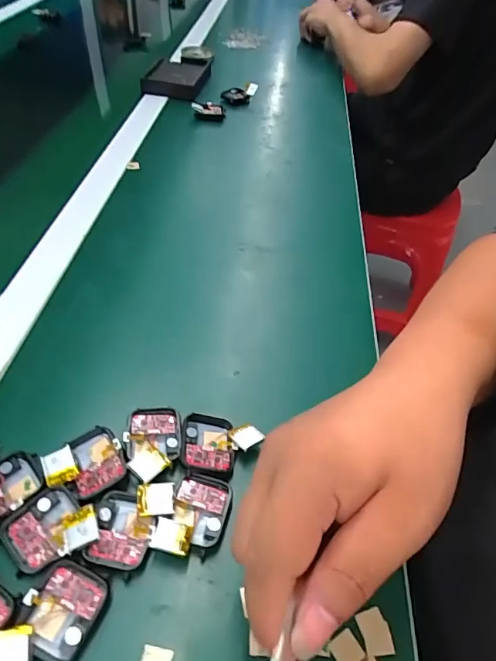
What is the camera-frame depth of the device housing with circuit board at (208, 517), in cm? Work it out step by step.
Opposite edges: (203, 475), (203, 550)
Actual size across the line of sight ≈ 4.7 cm
Apparent size = 550 - 475 = 75 px
Focal length ≈ 450 px
Depth = focal length * actual size / apparent size = 450 * 4.7 / 75 = 28.2 cm
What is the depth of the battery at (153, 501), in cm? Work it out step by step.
Opposite edges: (137, 499), (173, 499)
Actual size across the line of sight ≈ 2.2 cm
Apparent size = 173 - 137 = 36 px
Depth = focal length * actual size / apparent size = 450 * 2.2 / 36 = 27.5 cm
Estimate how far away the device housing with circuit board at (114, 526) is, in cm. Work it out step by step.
Opposite edges: (130, 494), (110, 569)
Actual size across the line of sight ≈ 4.7 cm
Apparent size = sqrt((130 - 110)^2 + (569 - 494)^2) = 78 px
Depth = focal length * actual size / apparent size = 450 * 4.7 / 78 = 27.1 cm
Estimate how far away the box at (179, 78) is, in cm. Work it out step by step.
Opposite edges: (142, 78), (206, 82)
Actual size across the line of sight ≈ 11.2 cm
Apparent size = sqrt((206 - 142)^2 + (82 - 78)^2) = 64 px
Depth = focal length * actual size / apparent size = 450 * 11.2 / 64 = 78.8 cm
